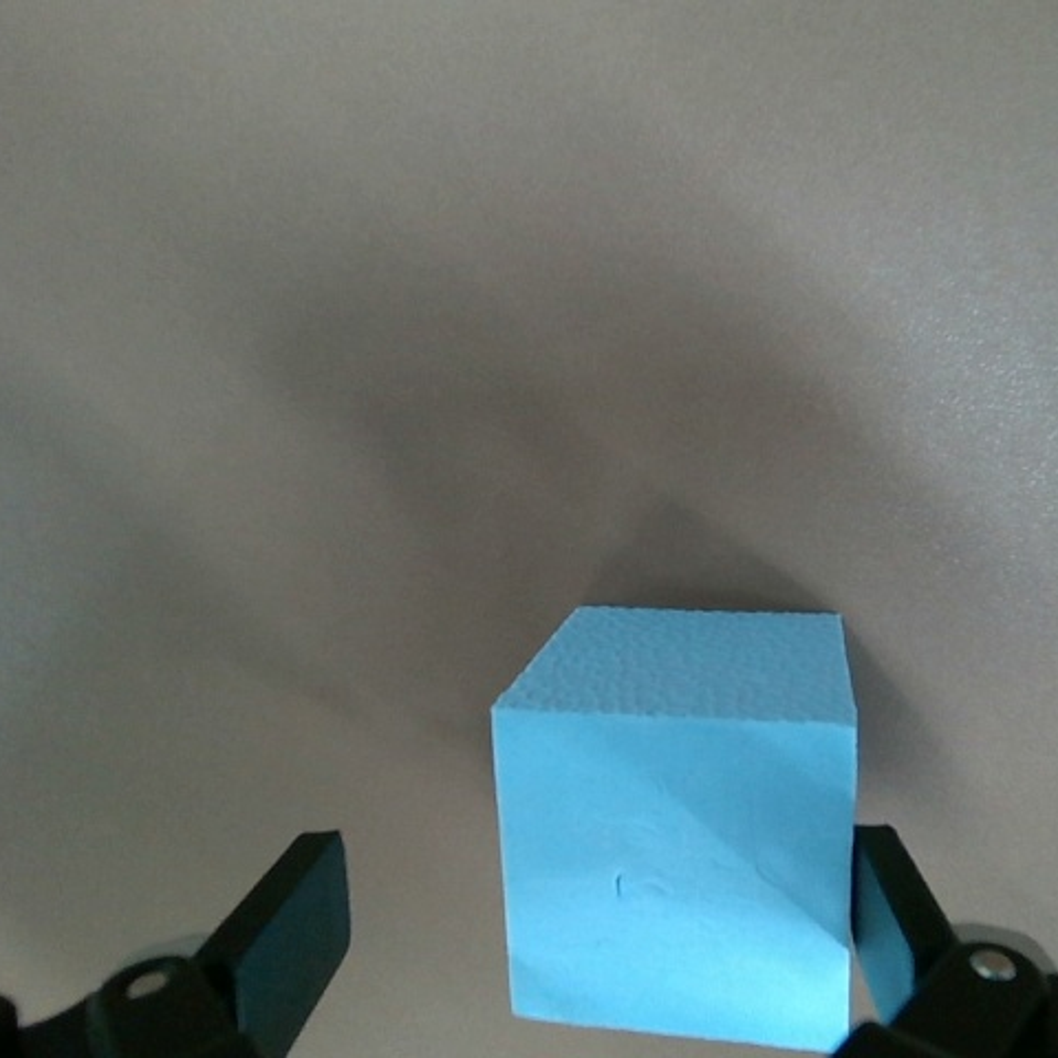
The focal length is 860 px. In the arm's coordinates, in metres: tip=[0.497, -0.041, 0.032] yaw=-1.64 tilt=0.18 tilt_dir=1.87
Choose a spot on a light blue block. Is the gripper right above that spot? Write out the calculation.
Light blue block: pixel (677, 743)
Where the gripper would land: (599, 842)
Gap right in the image: about 0.019 m
Gap up in the image: about 0.034 m
Image right, in the arm's axes = (cos(yaw), sin(yaw)) = (cos(-1.64), sin(-1.64)) = (-0.069, -0.998)
Image up, in the arm's axes = (-sin(yaw), cos(yaw)) = (0.998, -0.069)
Move = gap right * image right + gap up * image up = 0.019 * (-0.069, -0.998) + 0.034 * (0.998, -0.069) = (0.033, -0.021) m
Goal = tip + move = (0.497, -0.041) + (0.033, -0.021) = (0.530, -0.062) m
Length of the move = sqrt(0.033^2 + (-0.021)^2) = 0.039 m
Lined up (within 0.02 m)? 0.039 >= 0.02, so no
